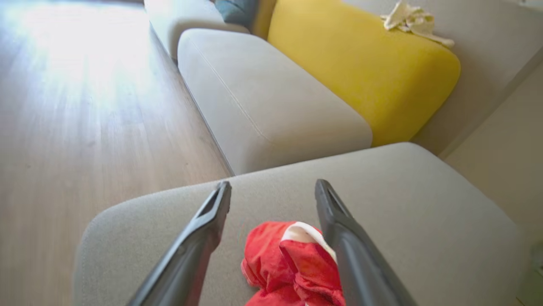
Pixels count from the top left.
Is it the surface at <109, 158> or the surface at <325, 51> that's closer to the camera?

The surface at <109, 158>.

The surface at <49, 215> — depth?

Approx. 64.9 centimetres.

Looking at this photo, what's the depth of the surface at <500, 268>?

Approx. 42.0 centimetres.

Compute the depth of the surface at <41, 106> in camera coordinates.

Approx. 101.9 centimetres.

Please report the distance between the lens and the surface at <135, 125>.

Approx. 106.4 centimetres.

Let me know the depth of the surface at <125, 137>.

Approx. 98.7 centimetres.

how far is it the surface at <325, 51> to the surface at <41, 106>

Approx. 147.5 centimetres.

how far is the surface at <49, 215> from the surface at <125, 137> in real life

Approx. 43.8 centimetres.

